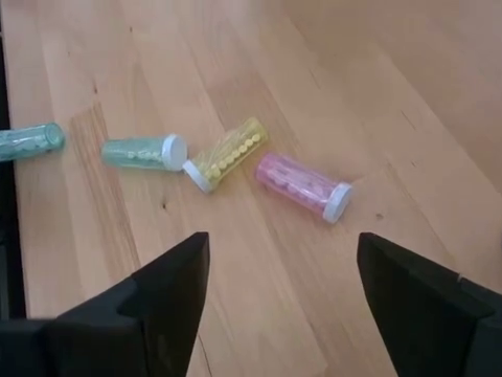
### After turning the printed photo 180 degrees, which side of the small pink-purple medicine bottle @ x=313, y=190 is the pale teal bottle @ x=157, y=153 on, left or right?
right

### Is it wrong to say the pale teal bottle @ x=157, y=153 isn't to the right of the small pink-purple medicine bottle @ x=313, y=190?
no

